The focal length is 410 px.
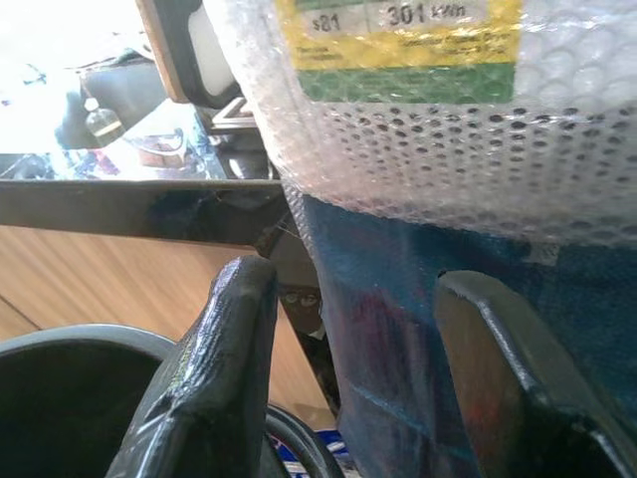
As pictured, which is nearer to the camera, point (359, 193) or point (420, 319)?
point (359, 193)

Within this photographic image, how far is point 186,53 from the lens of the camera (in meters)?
0.326

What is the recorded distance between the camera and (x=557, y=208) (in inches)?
6.32

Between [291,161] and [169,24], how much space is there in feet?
0.593

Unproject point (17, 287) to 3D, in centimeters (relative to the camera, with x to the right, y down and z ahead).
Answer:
(-66.7, 10.6, 87.4)

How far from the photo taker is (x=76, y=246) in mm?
689

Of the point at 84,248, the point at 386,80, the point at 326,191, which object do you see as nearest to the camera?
the point at 386,80

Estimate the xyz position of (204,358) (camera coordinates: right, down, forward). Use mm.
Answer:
(-18, 18, 62)

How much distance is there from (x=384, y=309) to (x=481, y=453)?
200 mm

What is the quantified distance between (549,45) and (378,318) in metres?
0.207

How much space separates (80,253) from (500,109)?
74.4 cm

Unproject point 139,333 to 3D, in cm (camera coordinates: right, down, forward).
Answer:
(-8.5, 4.4, 18.7)

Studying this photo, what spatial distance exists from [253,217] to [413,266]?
0.815ft

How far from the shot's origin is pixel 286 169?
23.4cm

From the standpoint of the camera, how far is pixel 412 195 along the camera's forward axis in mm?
190

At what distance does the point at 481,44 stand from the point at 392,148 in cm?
5.7

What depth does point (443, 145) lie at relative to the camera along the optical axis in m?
0.161

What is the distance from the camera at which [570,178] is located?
0.487 feet

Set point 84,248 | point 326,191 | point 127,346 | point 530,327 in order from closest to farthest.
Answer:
point 530,327 → point 127,346 → point 326,191 → point 84,248

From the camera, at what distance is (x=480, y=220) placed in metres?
0.183

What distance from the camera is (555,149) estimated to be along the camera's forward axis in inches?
5.59

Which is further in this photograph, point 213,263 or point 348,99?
point 213,263

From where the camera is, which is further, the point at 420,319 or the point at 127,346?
the point at 420,319
